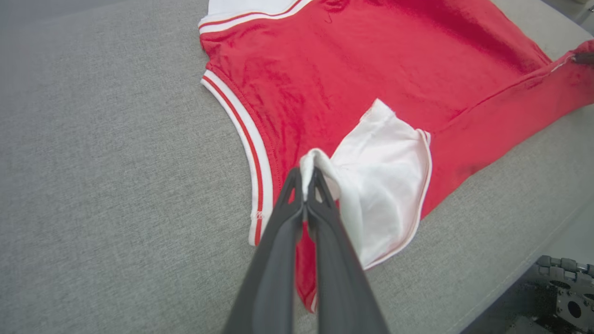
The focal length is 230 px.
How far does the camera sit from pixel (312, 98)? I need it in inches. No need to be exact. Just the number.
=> 8
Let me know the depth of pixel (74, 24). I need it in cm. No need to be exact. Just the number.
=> 25
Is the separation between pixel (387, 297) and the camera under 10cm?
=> Nope
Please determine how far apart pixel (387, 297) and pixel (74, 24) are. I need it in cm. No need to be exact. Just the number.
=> 43
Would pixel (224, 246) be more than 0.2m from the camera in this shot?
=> Nope
